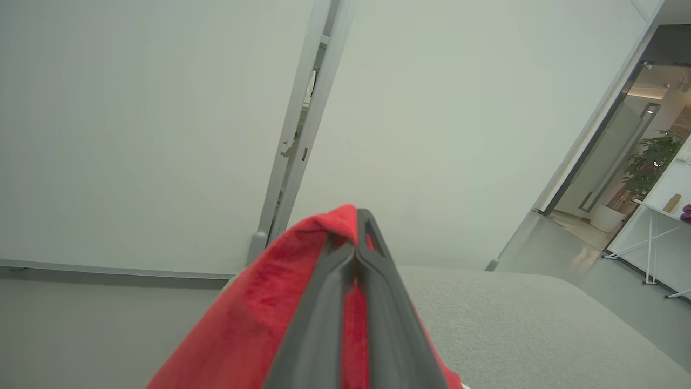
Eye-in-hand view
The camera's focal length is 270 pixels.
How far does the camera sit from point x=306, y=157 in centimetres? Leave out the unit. 70.7
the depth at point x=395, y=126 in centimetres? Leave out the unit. 73.7
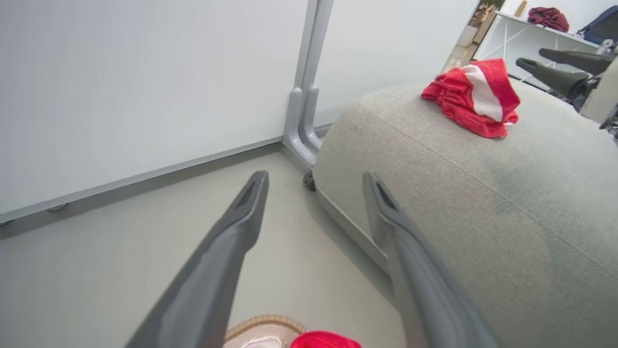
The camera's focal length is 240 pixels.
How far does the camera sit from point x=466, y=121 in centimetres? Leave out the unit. 39.2
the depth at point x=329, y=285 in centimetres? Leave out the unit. 50.2
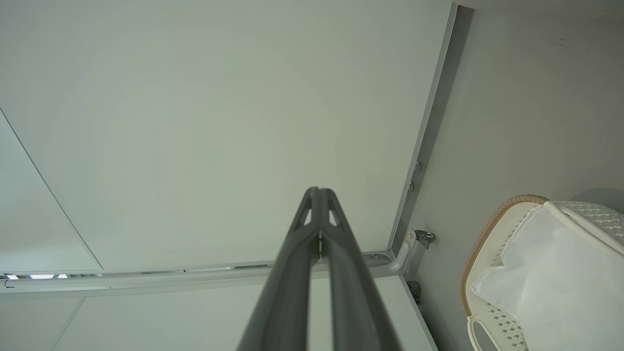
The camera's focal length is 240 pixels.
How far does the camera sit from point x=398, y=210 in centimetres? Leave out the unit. 91.3
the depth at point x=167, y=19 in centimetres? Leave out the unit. 54.2
